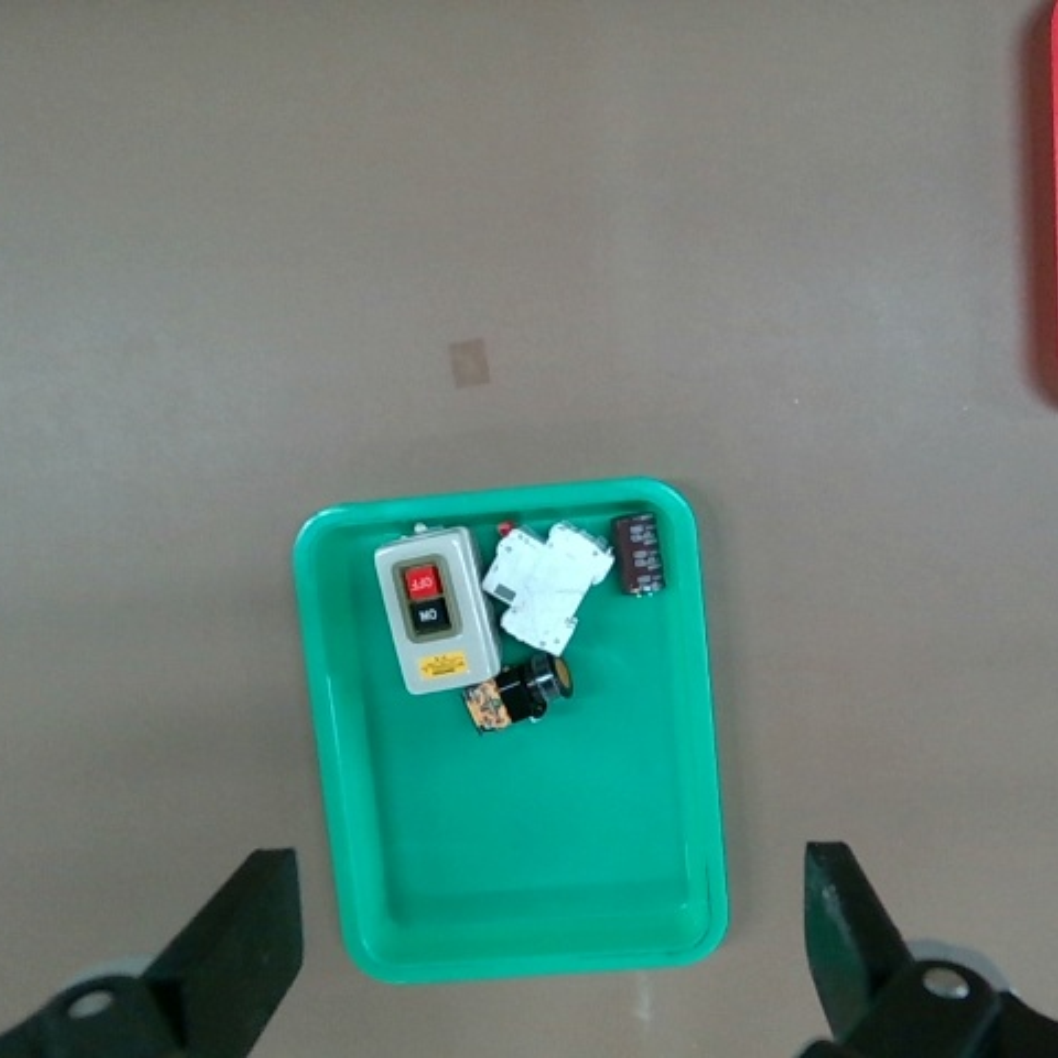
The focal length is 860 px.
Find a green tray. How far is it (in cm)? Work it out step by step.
Position in the image: (538, 882)
Endpoints: (490, 489), (533, 974)
Apparent span = sqrt((533 - 490)**2 + (974 - 489)**2) = 487 px
Real span ~ 33.2 cm
Depth = focal length * real span / apparent span = 860 * 33.2 / 487 = 58.6 cm
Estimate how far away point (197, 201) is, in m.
0.559
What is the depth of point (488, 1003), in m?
0.614
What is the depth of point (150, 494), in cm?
58.2
